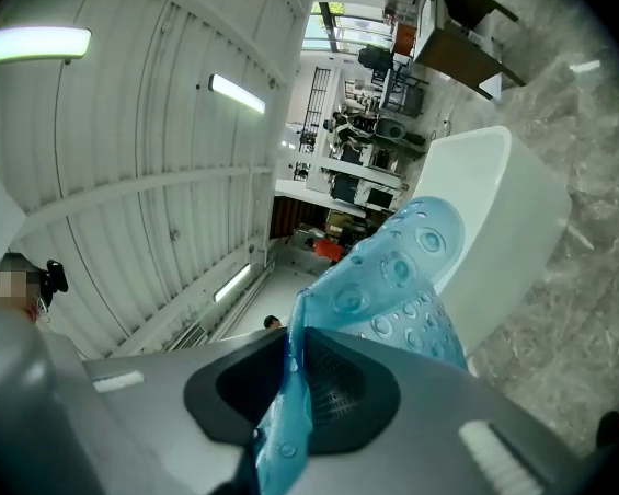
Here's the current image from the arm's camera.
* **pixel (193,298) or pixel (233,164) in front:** pixel (193,298)
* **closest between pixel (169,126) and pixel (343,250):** pixel (169,126)
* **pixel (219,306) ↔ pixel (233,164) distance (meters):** 2.99
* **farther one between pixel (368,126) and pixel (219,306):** pixel (219,306)
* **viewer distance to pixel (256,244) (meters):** 4.27
